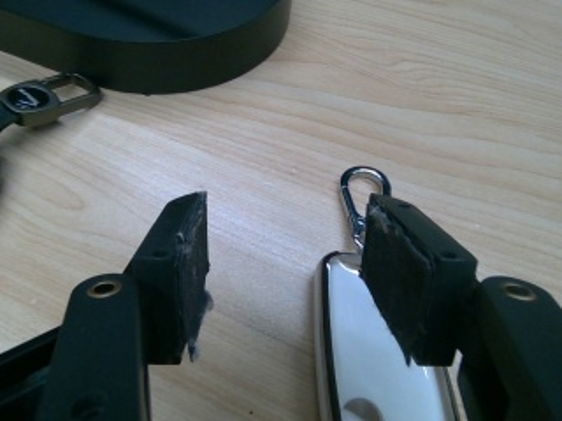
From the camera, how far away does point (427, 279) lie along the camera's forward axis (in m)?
0.075

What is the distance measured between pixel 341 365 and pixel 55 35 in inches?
7.25

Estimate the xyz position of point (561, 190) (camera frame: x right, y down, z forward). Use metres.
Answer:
(0.132, -0.010, 0.188)

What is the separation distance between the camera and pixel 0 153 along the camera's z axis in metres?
0.160

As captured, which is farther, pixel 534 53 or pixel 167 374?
pixel 534 53

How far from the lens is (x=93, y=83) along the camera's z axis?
0.597 feet

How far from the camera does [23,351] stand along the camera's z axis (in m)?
0.062

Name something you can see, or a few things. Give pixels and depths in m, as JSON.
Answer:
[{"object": "silver key fob", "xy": [374, 349], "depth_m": 0.128}]

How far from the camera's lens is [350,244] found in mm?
160

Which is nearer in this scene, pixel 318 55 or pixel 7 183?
pixel 7 183

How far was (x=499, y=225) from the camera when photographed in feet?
0.569

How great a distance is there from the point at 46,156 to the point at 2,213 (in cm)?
3.1

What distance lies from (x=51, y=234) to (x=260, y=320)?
8.9cm

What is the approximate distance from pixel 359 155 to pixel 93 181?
0.397 feet

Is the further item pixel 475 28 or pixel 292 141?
pixel 475 28

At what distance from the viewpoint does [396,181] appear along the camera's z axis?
179mm

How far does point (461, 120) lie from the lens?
204 mm

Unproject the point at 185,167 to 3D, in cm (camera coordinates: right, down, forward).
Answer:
(-4.3, -1.9, 16.8)
